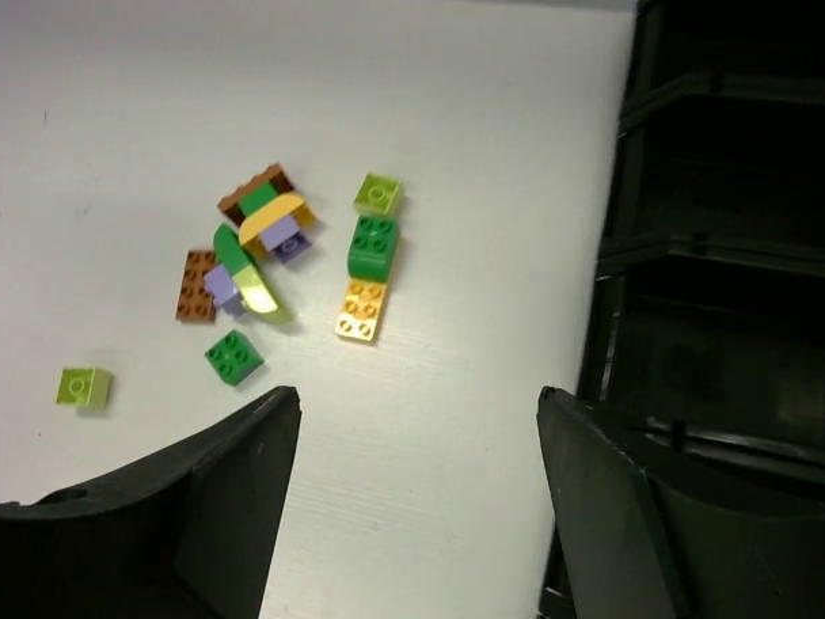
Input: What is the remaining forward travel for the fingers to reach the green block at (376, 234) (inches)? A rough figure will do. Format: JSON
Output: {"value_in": 10}
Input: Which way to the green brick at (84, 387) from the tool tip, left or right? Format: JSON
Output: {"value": "left"}
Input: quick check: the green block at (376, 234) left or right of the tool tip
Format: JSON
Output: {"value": "left"}
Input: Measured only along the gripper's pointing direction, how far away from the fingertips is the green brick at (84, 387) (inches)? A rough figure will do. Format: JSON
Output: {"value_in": 6}
